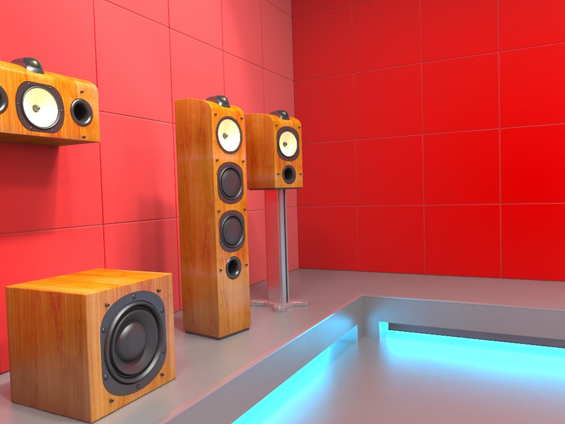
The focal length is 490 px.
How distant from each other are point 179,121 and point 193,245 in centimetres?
55

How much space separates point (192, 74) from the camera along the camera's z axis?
2.74 meters

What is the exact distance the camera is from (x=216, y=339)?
209cm

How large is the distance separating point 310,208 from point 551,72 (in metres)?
1.88

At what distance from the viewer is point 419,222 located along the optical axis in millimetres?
3505

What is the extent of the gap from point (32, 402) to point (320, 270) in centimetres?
258

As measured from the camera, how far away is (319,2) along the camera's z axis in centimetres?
377

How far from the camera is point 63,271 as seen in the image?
1.98 metres

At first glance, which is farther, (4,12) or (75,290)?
(4,12)

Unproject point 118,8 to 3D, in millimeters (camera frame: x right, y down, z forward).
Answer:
(-756, -939, 2260)

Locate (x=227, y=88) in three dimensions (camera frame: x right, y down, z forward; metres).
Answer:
(-0.35, -0.77, 3.05)

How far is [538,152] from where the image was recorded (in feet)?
10.3

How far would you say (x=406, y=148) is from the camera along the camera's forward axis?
352cm

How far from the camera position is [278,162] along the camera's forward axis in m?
2.53

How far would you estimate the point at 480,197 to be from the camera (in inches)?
130

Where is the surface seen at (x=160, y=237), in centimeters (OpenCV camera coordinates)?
(-62, 13, 250)

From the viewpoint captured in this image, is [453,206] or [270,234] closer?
[270,234]

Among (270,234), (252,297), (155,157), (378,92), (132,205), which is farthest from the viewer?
(378,92)

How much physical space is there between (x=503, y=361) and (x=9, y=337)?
218 cm

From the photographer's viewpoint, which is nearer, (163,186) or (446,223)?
(163,186)

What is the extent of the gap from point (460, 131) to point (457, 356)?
1.57 metres

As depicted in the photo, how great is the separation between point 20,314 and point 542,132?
121 inches

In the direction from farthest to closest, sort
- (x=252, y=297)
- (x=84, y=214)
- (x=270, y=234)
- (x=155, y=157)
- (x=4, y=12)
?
1. (x=252, y=297)
2. (x=270, y=234)
3. (x=155, y=157)
4. (x=84, y=214)
5. (x=4, y=12)
